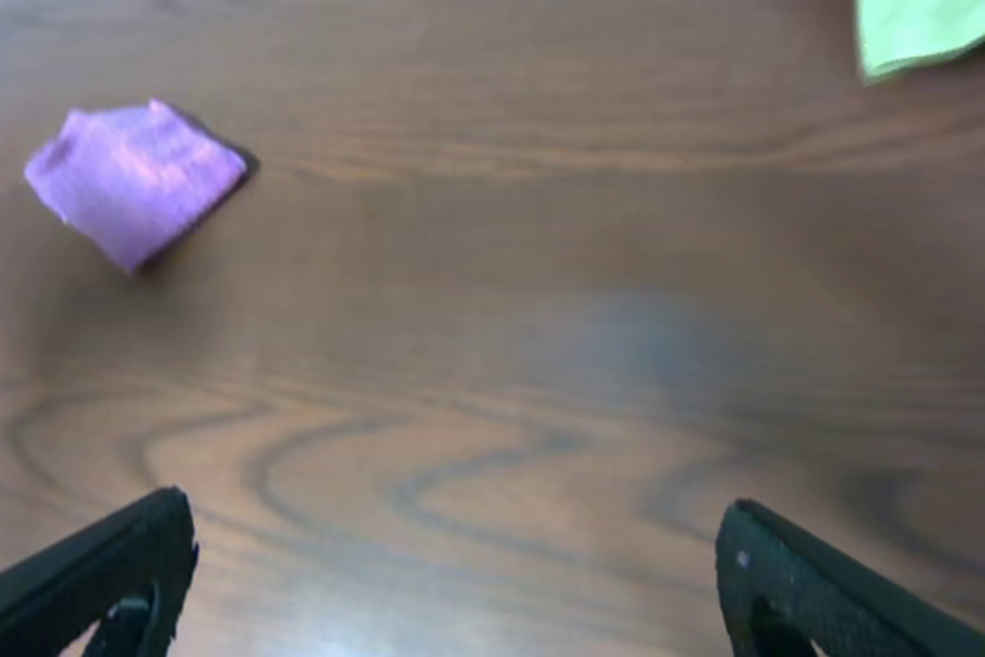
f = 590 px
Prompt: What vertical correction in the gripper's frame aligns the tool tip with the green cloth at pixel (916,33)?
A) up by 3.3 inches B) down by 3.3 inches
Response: A

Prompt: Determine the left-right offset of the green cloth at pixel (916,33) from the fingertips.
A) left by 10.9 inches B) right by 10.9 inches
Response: B

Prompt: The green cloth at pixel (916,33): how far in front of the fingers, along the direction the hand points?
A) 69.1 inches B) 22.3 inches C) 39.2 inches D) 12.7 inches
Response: D

